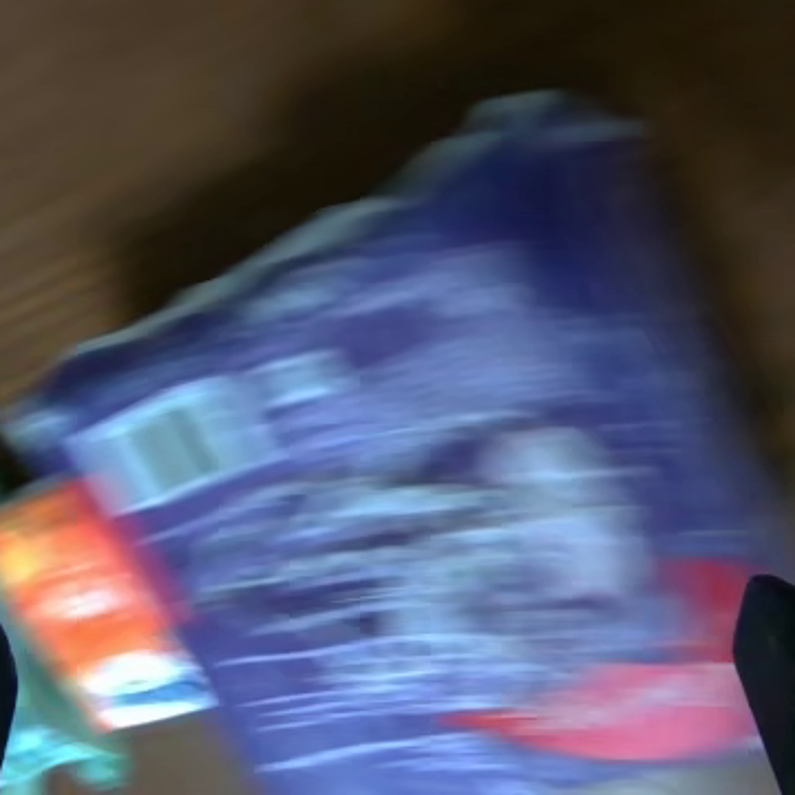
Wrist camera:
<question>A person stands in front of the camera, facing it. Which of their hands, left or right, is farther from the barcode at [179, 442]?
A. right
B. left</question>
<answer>B.</answer>
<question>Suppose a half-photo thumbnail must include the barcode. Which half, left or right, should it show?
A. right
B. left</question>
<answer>B.</answer>
